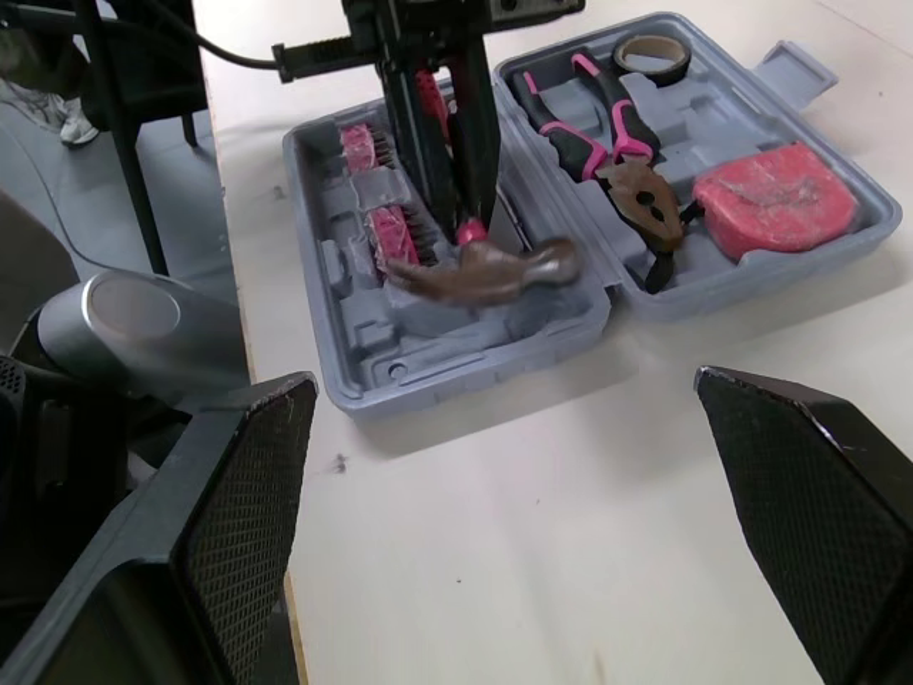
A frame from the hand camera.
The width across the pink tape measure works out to 5.9 centimeters.
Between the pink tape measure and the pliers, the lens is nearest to the pink tape measure.
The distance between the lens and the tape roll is 33.3 centimeters.
